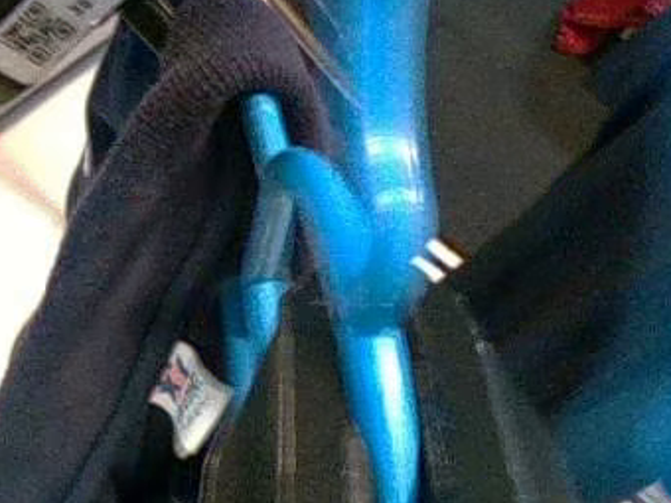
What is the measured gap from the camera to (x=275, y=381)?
0.249 feet

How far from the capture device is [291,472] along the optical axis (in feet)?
0.229

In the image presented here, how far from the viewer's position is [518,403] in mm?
80

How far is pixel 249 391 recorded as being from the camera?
0.251ft

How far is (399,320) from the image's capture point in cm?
7.9

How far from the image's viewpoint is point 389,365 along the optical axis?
77mm

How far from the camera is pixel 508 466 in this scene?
0.238 feet

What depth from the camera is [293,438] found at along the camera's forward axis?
0.072 meters

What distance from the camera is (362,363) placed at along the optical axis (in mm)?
77
